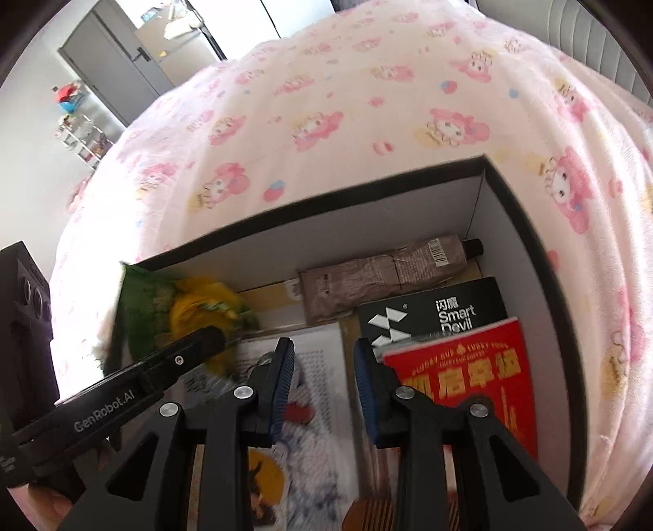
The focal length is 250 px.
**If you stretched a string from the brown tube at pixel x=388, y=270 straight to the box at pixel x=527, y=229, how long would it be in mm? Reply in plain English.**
Around 99 mm.

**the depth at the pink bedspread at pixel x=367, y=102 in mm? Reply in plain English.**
297 mm from the camera.

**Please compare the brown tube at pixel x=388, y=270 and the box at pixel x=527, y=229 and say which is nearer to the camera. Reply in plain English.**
Should be the box.

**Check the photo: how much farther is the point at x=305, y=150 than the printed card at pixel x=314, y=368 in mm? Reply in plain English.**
The point at x=305, y=150 sits 136 mm further back.

